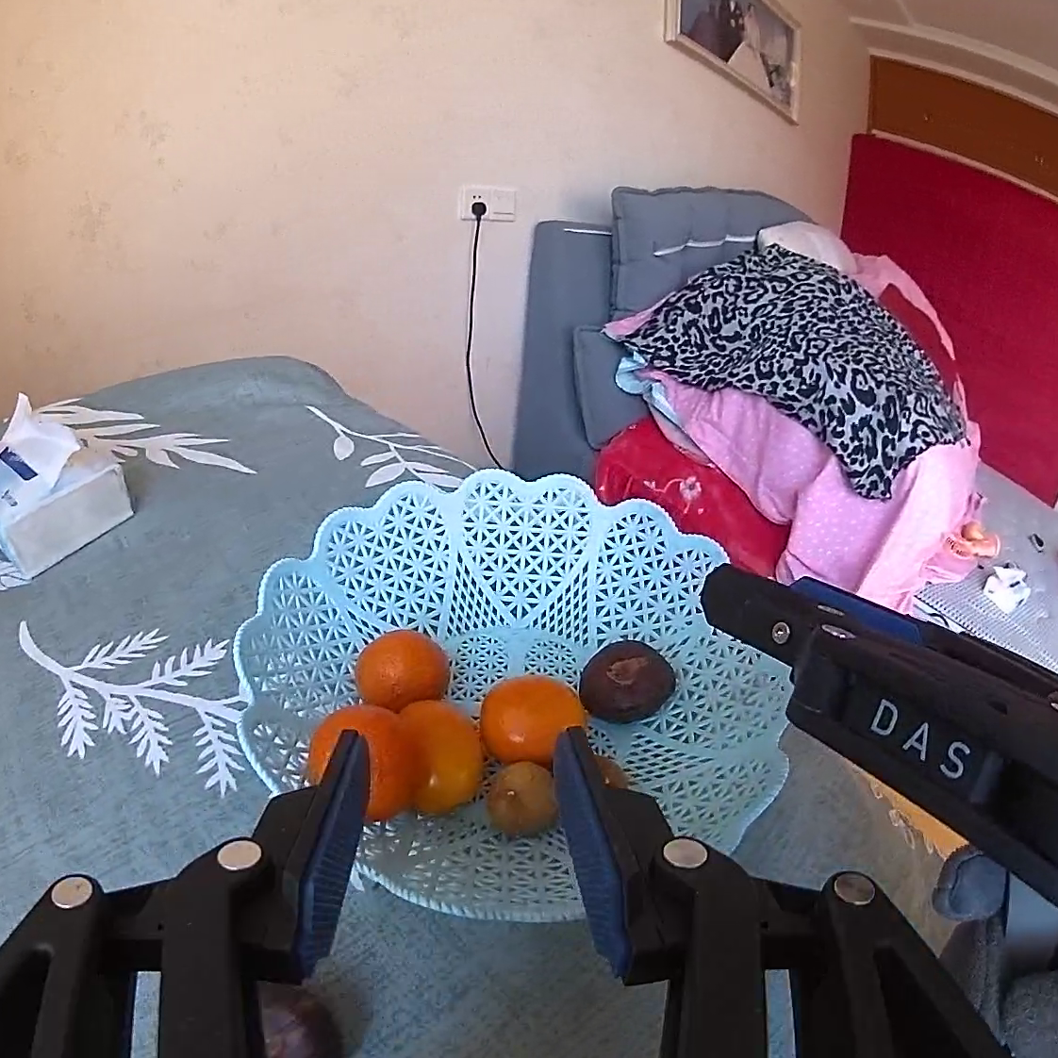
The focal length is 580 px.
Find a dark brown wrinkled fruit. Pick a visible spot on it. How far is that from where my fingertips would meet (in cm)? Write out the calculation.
Where the fingertips would meet: at (460, 748), depth ~ 13.1 cm
Dark brown wrinkled fruit: at (627, 682), depth ~ 23.5 cm
Forward = object depth - fingertip depth = 23.5 - 13.1 = 10.4 cm
Right of the fingertips ~ 7.0 cm
Down from the fingertips ~ 0.1 cm
Straight-line distance = sqrt(forward**2 + right**2 + down**2) = sqrt(10.4**2 + 7.0**2 + 0.1**2) = 12.5 cm
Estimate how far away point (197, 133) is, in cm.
73.7
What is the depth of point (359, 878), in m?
0.19
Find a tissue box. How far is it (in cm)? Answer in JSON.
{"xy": [88, 499], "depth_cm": 30.7}
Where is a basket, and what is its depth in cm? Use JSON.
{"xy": [522, 575], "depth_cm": 29.5}
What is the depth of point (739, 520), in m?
1.20
